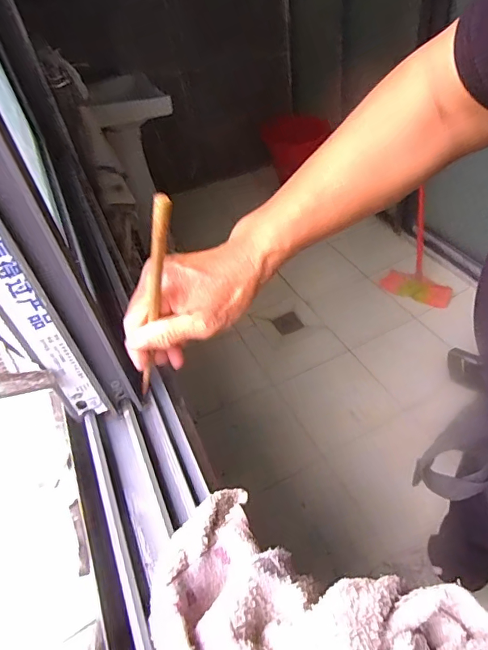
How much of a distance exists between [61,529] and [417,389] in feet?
3.954

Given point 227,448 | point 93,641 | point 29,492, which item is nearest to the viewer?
point 93,641

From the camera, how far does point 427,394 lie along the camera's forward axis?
1.283m

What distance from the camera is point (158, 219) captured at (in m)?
0.240

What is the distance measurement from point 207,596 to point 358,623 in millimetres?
98

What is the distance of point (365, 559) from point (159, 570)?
931 millimetres

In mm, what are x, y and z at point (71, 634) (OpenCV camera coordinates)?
(-105, 195, 296)

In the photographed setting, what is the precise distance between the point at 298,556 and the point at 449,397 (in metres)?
0.630

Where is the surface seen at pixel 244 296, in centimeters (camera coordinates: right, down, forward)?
(0.4, -2.3, 31.7)

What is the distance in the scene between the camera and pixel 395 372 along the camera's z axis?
1406 millimetres

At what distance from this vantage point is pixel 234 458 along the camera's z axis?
129.6 cm

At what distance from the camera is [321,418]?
4.264ft

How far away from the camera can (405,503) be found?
1.085 metres

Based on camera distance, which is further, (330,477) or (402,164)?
(330,477)

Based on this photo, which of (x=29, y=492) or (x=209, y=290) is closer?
(x=209, y=290)

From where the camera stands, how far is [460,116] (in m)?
0.271

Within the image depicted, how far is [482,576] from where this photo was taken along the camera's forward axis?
79.5 centimetres

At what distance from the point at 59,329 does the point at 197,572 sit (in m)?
0.194

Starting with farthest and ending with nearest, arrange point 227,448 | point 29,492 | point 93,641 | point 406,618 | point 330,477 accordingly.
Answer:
point 227,448
point 330,477
point 29,492
point 93,641
point 406,618

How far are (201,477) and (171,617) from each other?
0.144 m

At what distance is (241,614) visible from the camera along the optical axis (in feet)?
0.747

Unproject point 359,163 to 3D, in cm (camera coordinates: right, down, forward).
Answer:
(9.1, -12.4, 30.7)

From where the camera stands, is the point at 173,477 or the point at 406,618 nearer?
the point at 406,618
